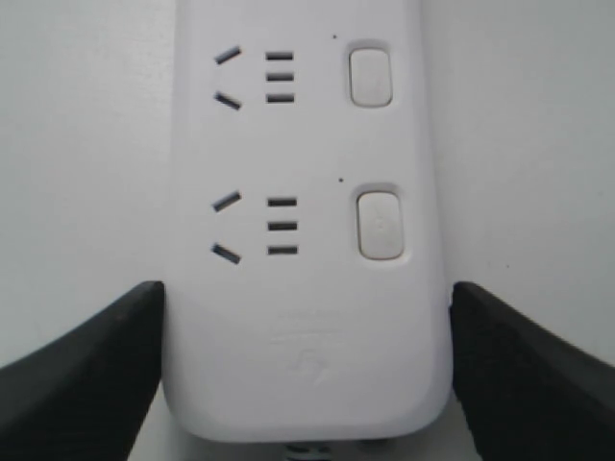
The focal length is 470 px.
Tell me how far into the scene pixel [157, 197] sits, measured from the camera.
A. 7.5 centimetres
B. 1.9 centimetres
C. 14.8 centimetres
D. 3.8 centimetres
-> C
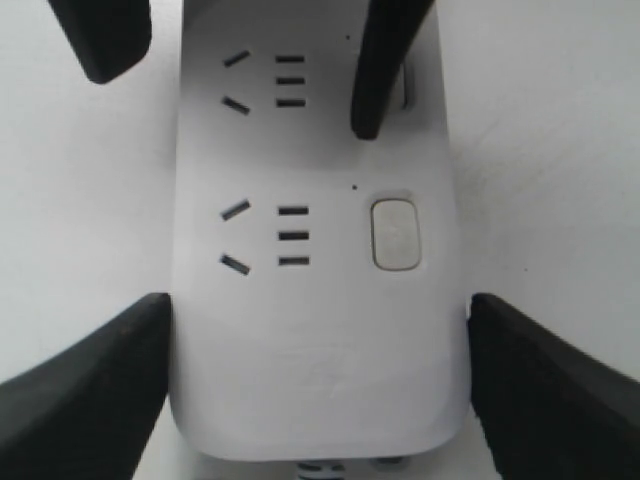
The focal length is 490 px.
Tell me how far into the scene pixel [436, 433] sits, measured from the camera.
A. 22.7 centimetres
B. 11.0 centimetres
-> B
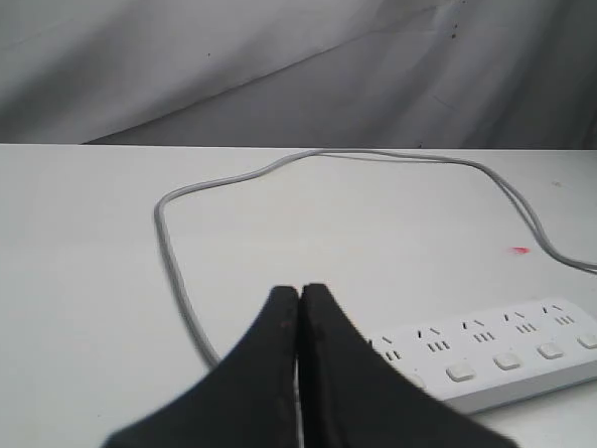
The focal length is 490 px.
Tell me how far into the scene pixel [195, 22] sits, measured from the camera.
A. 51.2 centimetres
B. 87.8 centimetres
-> B
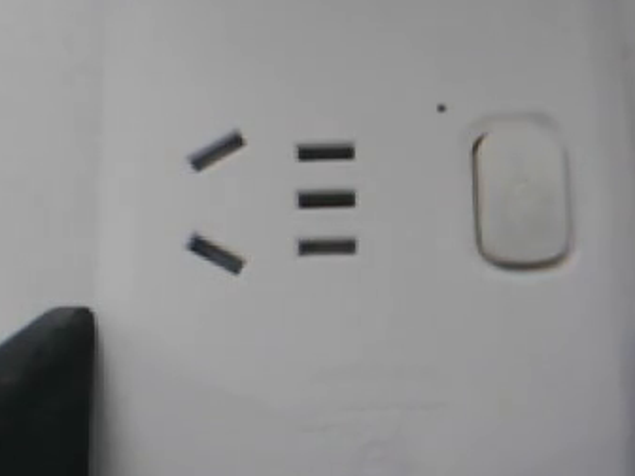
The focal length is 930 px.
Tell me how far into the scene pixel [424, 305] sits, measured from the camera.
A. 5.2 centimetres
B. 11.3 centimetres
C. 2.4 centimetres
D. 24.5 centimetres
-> B
